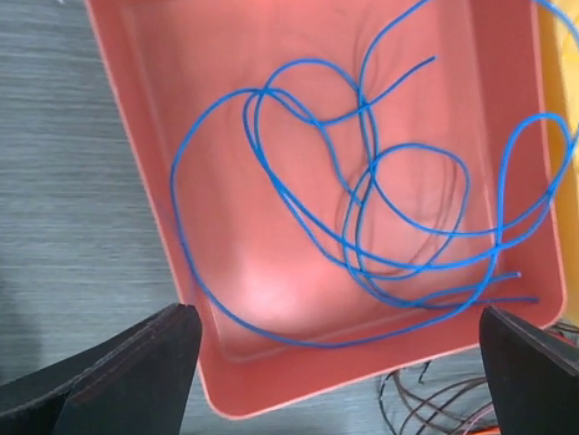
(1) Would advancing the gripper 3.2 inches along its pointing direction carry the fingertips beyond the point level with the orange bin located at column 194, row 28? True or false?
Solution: false
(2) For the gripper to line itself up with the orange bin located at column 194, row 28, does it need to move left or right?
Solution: left
